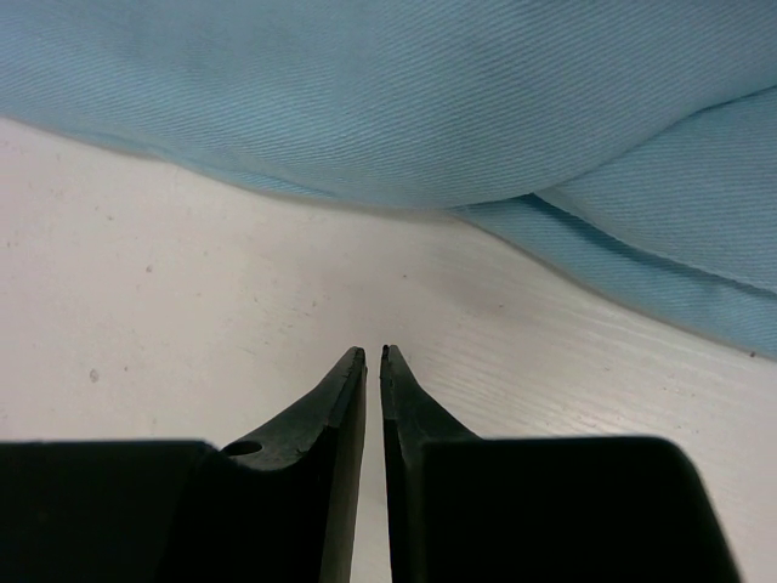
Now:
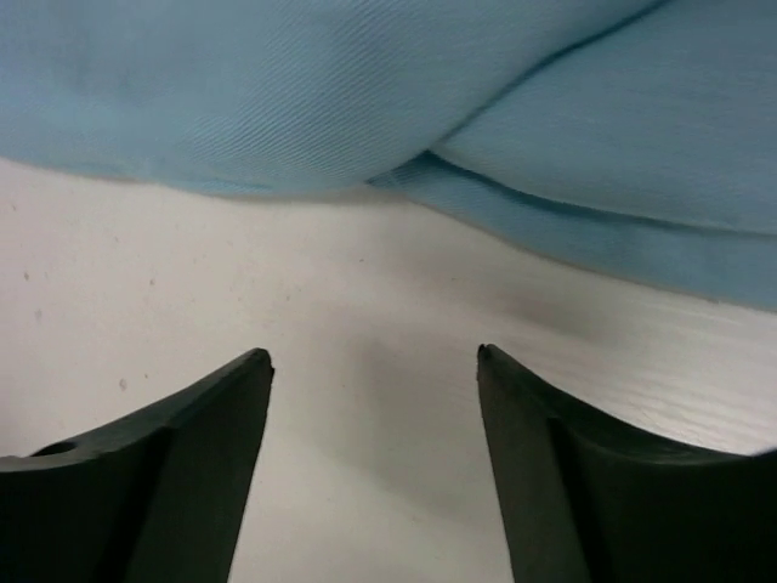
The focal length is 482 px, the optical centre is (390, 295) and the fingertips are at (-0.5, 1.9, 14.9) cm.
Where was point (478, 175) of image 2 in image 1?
[576, 218]
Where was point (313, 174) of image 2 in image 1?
[406, 193]
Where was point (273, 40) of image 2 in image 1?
[404, 53]
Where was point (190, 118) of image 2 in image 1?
[276, 114]
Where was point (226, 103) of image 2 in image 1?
[329, 108]
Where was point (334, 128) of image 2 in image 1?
[452, 154]
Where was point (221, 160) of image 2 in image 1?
[301, 164]
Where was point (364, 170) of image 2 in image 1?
[466, 198]
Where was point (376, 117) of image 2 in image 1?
[505, 152]
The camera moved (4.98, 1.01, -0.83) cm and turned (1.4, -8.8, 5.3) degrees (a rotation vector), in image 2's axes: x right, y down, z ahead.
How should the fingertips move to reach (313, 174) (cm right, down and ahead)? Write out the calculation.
Match in image 1: (406, 193)
Lens distortion: small
Without the rotation = (406, 193) rotated by (-1.4, 8.8, -5.3) degrees = (472, 199)
Shift in x = 472 - 313 = 159 px
Pixels from centre = 472 - 390 = 82 px
Depth = (focal length * move right - pixels from centre * move ahead) / shift = (482 * 4.98 - 82 * (-0.83)) / 159 = (2400.36 - (-68.06)) / 159 = 2468.42 / 159 = 15.5 cm
Right of the camera = (x - centre x) * depth / focal length = (313 - 390) * 15.5 / 482 = -2.5 cm
Down from the camera = (y - centre y) * depth / focal length = (174 - 295) * 15.5 / 482 = -3.9 cm
From the fingertips = (right, down, depth) - fingertips = (-2.5, -3.9, 15.5) - (-0.5, 1.9, 14.9) = (-2.0, -5.8, 0.6) cm
Is that point where the fingertips would close? no
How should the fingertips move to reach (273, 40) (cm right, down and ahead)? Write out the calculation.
Match in image 1: (404, 53)
Lens distortion: small
Without the rotation = (404, 53) rotated by (-1.4, 8.8, -5.3) degrees = (456, 61)
Shift in x = 456 - 273 = 183 px
Pixels from centre = 456 - 390 = 66 px
Depth = (focal length * move right - pixels from centre * move ahead) / shift = (482 * 4.98 - 66 * (-0.83)) / 183 = (2400.36 - (-54.78)) / 183 = 2455.14 / 183 = 13.4 cm
Right of the camera = (x - centre x) * depth / focal length = (273 - 390) * 13.4 / 482 = -3.3 cm
Down from the camera = (y - centre y) * depth / focal length = (40 - 295) * 13.4 / 482 = -7.1 cm
From the fingertips = (right, down, depth) - fingertips = (-3.3, -7.1, 13.4) - (-0.5, 1.9, 14.9) = (-2.8, -9.0, -1.5) cm
Is that point where the fingertips would close? no
